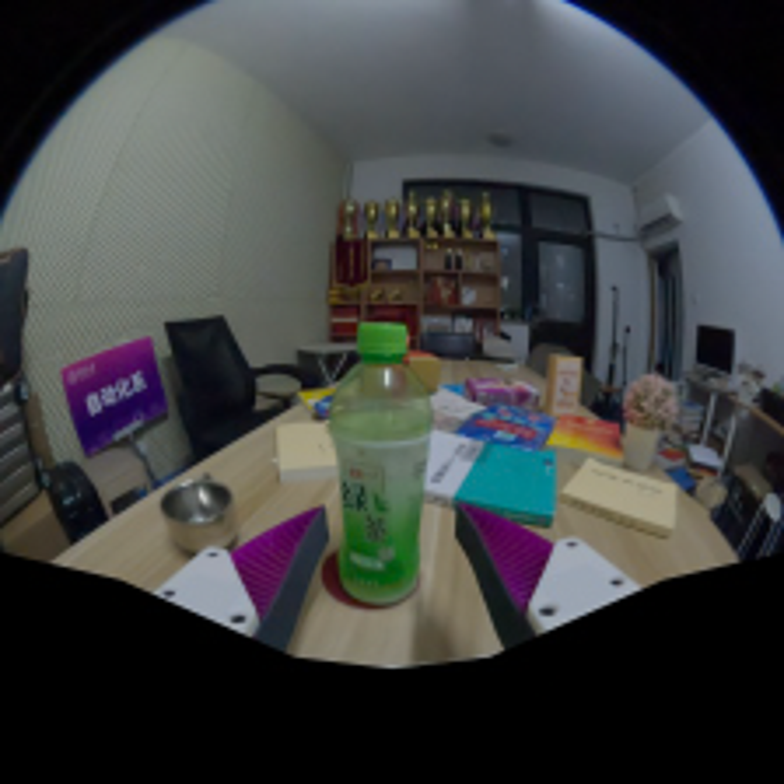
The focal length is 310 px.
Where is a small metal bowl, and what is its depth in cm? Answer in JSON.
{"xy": [197, 512], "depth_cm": 24.7}
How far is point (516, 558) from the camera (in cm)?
9.3
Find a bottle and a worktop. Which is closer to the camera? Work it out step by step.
Bottle: at (383, 463), depth ≈ 15.5 cm
Worktop: at (274, 505), depth ≈ 32.6 cm
Depths: 15.5 < 32.6
Closer: bottle
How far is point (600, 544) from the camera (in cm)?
24.7
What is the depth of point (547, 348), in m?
2.603
